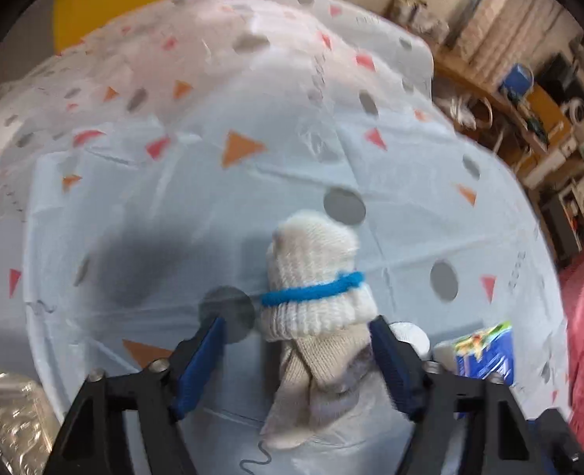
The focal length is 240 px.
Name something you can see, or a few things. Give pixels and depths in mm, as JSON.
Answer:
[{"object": "white knitted gloves", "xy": [318, 253], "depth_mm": 91}, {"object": "patterned tablecloth", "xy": [179, 198], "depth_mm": 131}]

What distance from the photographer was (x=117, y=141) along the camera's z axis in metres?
0.16

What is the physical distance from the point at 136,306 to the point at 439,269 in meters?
0.21

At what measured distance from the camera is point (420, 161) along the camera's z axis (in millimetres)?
203

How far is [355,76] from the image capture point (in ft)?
0.69

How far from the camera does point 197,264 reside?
0.426 feet

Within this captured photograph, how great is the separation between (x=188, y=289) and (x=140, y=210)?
58 mm

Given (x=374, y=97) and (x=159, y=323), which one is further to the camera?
(x=374, y=97)

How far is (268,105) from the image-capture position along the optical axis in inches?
5.94

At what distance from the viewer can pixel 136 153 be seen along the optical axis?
0.500 feet

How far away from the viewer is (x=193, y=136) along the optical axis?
0.13m

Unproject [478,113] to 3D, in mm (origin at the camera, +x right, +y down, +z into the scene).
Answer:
(661, -459, 576)

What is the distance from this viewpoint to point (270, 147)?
0.515ft

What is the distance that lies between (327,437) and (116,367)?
129 millimetres

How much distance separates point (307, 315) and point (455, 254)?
0.15 meters

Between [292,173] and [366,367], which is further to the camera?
[292,173]

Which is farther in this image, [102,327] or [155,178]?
[155,178]

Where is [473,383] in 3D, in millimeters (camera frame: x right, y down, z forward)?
(65, 50, 55)
